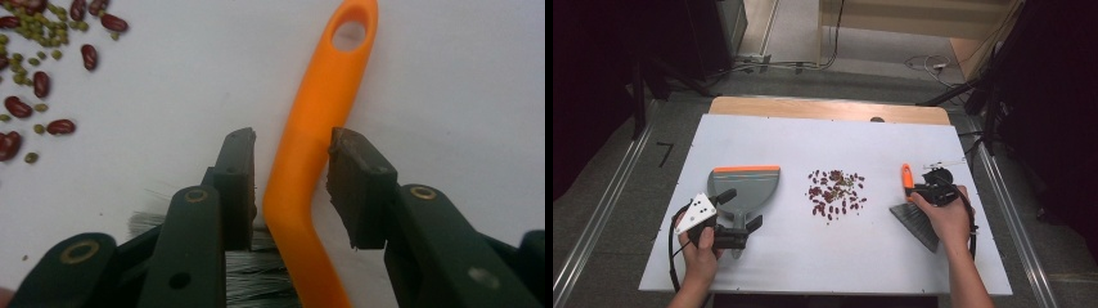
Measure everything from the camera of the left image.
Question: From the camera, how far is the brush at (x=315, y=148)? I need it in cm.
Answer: Somewhere near 11.5 cm.

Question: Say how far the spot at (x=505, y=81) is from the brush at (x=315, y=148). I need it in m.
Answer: I'd say 0.098 m.

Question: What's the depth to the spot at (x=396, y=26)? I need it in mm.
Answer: Around 143 mm.

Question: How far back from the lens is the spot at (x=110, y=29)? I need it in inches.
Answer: Looks like 6.2 in.

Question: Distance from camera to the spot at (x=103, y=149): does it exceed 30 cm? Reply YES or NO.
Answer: NO.

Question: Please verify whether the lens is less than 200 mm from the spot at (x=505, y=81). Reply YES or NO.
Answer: YES.

